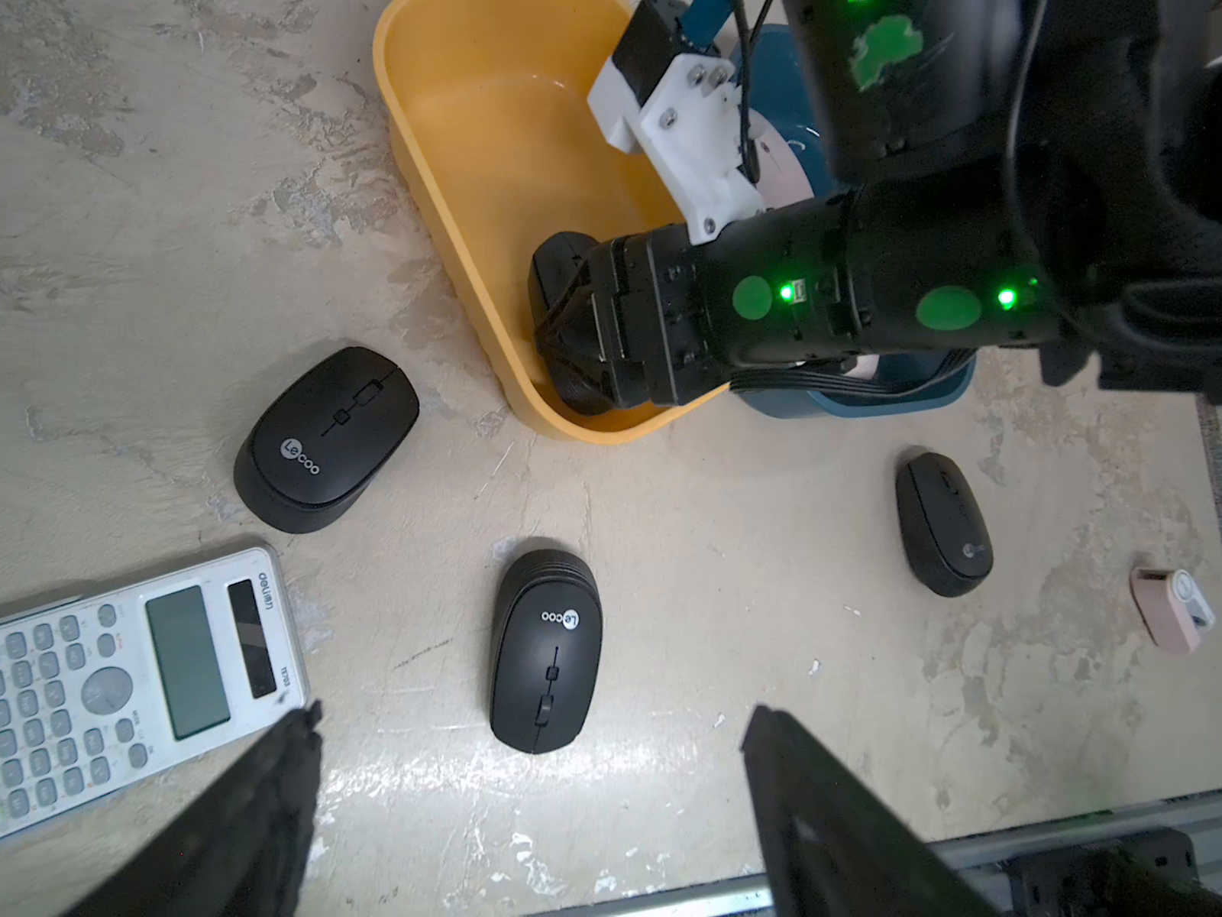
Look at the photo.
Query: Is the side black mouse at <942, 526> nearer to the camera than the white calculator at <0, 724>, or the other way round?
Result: the white calculator
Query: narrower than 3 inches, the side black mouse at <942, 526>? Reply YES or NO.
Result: YES
